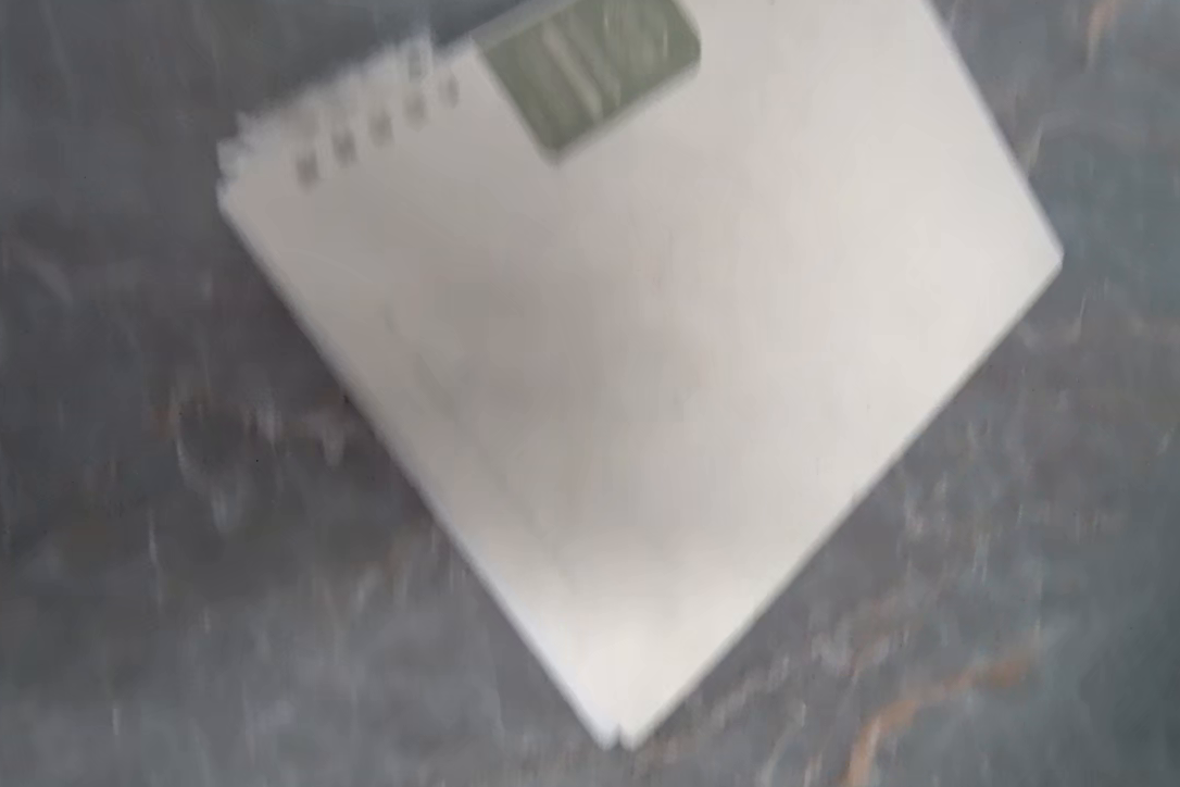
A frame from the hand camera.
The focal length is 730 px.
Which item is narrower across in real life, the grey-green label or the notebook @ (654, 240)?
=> The grey-green label
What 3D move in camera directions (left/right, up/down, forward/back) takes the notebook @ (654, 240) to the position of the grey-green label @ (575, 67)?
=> 2.1 cm to the left, 4.3 cm up, 0.0 cm forward
